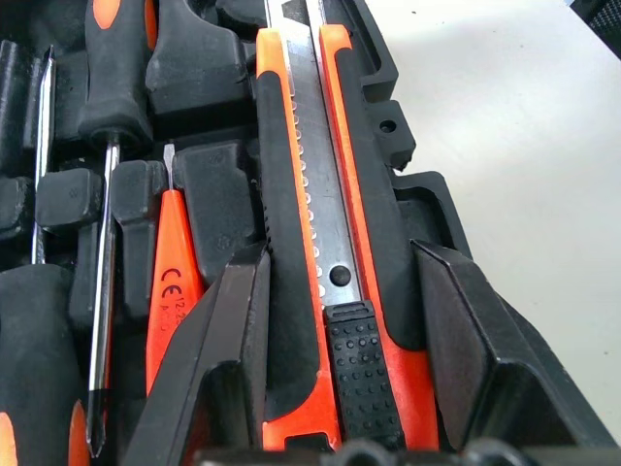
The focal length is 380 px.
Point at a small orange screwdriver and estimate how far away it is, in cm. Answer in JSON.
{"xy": [178, 285], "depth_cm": 10.1}
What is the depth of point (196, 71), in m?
0.132
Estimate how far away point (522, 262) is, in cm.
12.1
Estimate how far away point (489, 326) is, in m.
0.066
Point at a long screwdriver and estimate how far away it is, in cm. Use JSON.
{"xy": [121, 29], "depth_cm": 13.9}
